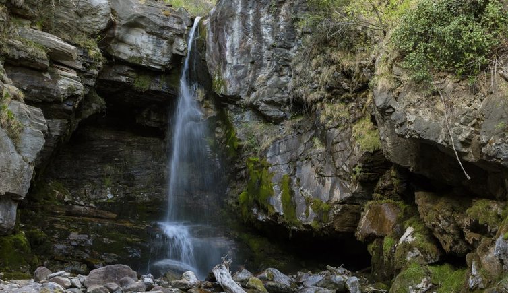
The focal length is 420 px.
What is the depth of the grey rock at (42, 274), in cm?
827.3
